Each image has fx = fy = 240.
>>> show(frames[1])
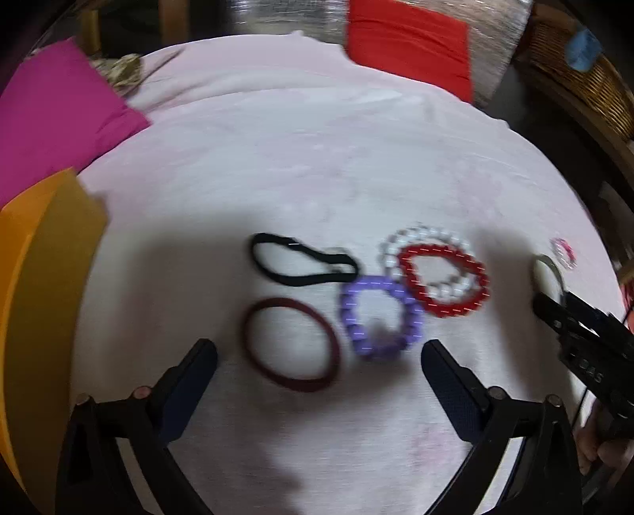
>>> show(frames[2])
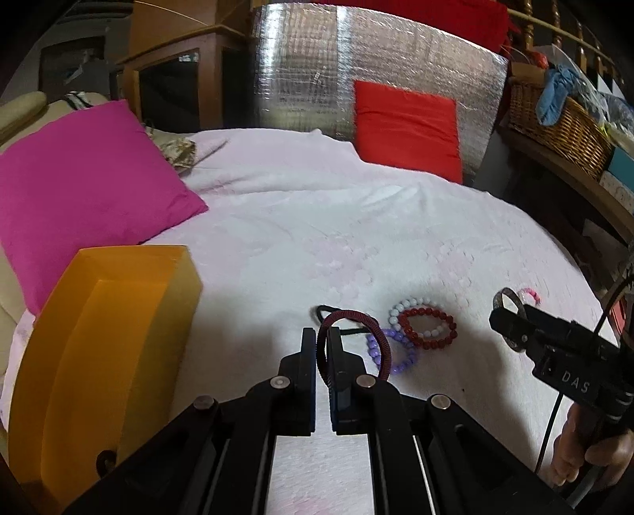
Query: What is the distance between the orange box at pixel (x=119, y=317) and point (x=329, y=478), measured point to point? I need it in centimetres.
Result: 27.6 cm.
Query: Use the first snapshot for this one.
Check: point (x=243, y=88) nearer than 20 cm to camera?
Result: No.
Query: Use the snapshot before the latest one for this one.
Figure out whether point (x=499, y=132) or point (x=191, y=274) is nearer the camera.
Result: Point (x=191, y=274).
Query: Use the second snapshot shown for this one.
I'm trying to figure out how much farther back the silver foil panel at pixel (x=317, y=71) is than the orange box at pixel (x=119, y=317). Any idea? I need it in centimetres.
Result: 45.5 cm.
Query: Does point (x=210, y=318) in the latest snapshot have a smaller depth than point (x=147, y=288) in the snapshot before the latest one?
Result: No.
